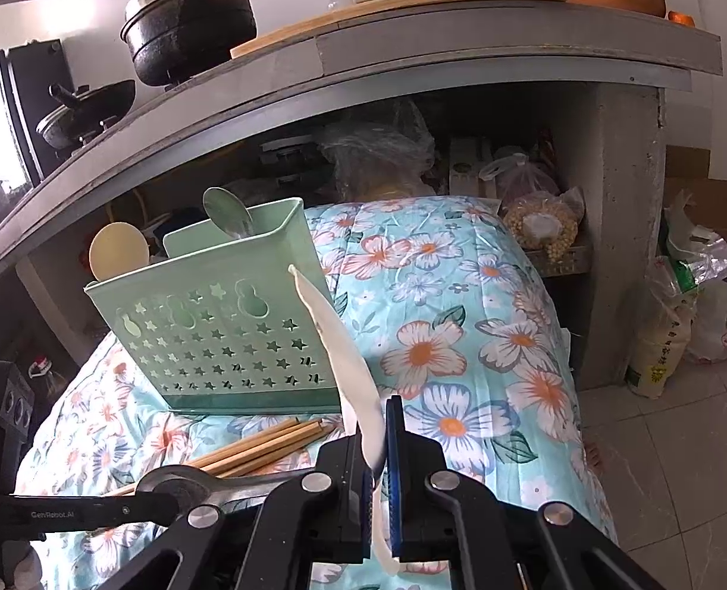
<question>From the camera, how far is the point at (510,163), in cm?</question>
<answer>approximately 66.2cm</answer>
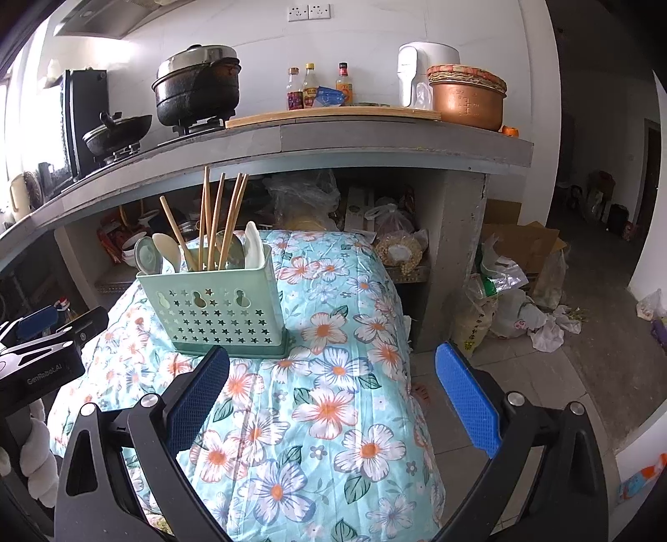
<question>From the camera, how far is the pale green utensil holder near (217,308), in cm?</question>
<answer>approximately 29.3cm</answer>
